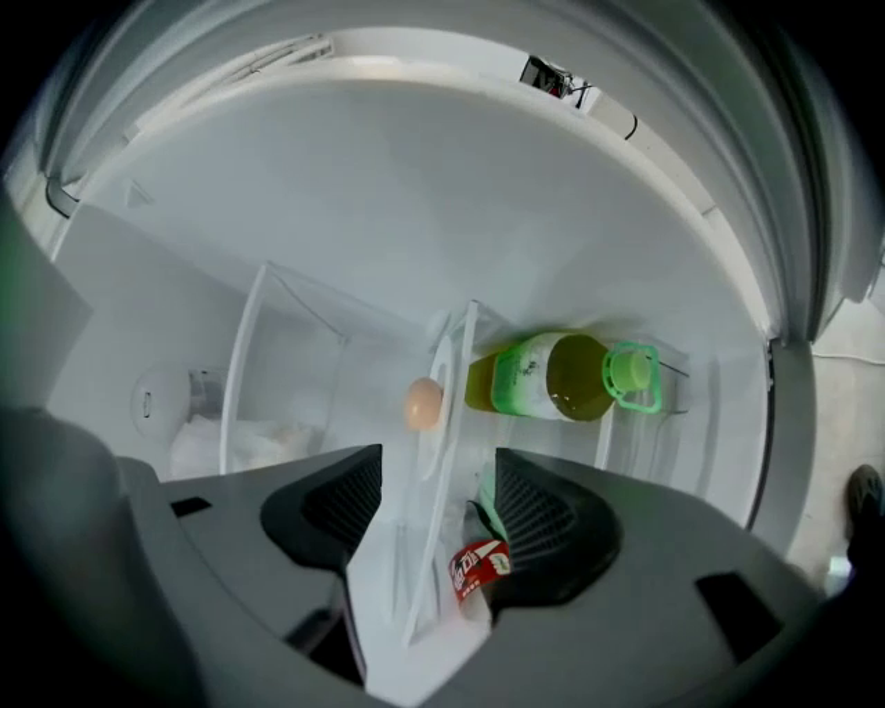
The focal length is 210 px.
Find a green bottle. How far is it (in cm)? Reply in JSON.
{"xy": [557, 375], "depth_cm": 17.0}
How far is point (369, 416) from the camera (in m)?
0.42
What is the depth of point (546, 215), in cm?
8.4
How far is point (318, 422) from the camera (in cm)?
39.0
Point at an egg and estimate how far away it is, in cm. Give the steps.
Position in the image: (425, 394)
Opposite edges: (423, 378), (423, 429)
Size in pixels = 429 − 378 = 51 px
Physical size ≈ 5.3 cm
Depth = focal length × physical size ÷ size in pixels = 210 × 5.3 ÷ 51 = 21.8 cm
